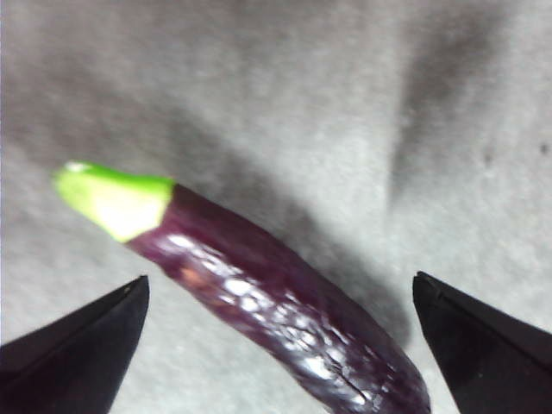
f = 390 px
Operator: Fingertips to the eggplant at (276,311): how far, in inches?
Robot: 0.4 in
